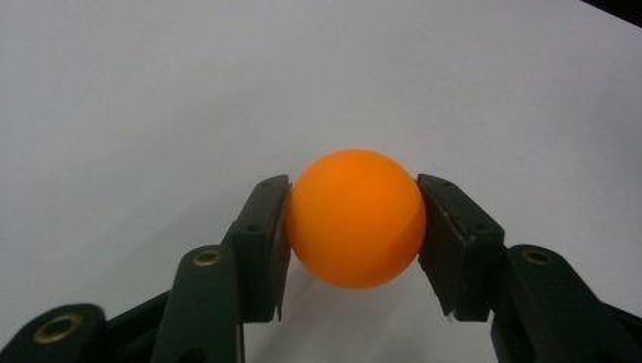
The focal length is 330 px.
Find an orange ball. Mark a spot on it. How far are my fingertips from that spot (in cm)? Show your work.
Where the fingertips would meet: pixel (349, 203), depth ≈ 11.4 cm
Orange ball: pixel (355, 217), depth ≈ 6.9 cm
Forward = object depth - fingertip depth = 6.9 - 11.4 = -4.5 cm
Right of the fingertips ≈ -0.2 cm
Down from the fingertips ≈ 0.0 cm
Straight-line distance = sqrt(forward^2 + right^2 + down^2) = sqrt((-4.5)^2 + (-0.2)^2 + 0.0^2) = 4.5 cm
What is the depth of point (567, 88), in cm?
23.3
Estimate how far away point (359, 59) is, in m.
0.216
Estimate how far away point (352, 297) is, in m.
0.132
